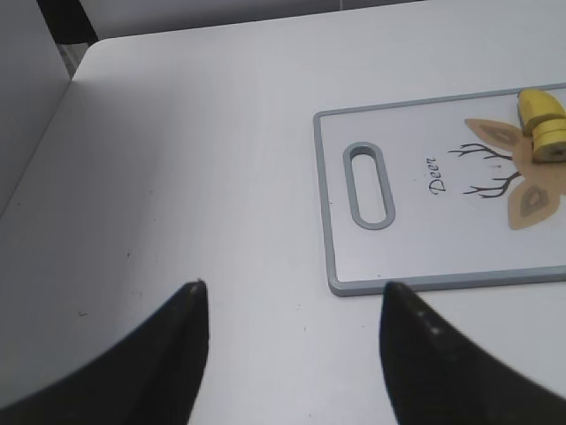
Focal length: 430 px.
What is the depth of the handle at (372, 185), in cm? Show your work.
True size: about 3.8 cm
Opposite edges: (348, 189), (388, 183)
Size in the image = sqrt((388 - 348)^2 + (189 - 183)^2) = 40 px
Distance from the camera = focal length * true size / size in the image = 430 * 3.8 / 40 = 40.9 cm
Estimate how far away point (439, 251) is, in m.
0.363
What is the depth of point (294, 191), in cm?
42.7
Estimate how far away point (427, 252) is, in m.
0.364
